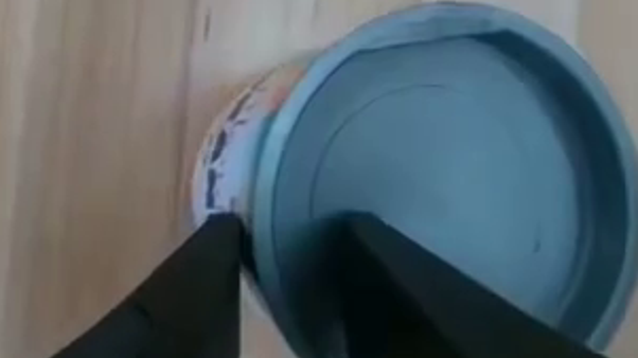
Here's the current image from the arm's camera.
The distance between the lens and the point at (280, 253) is 100 millimeters.
The distance between the lens and the point at (3, 164) is 122 millimeters.
The distance between the lens and the point at (229, 68) is 135 millimeters.
The distance between the lens and the point at (47, 11) is 122 millimeters.
The distance between the lens and the point at (594, 280) is 118 millimeters.
The distance between the lens and the point at (520, 301) is 115 millimeters.
A straight line from the point at (3, 164) to the point at (594, 280) would be 104 millimeters long.
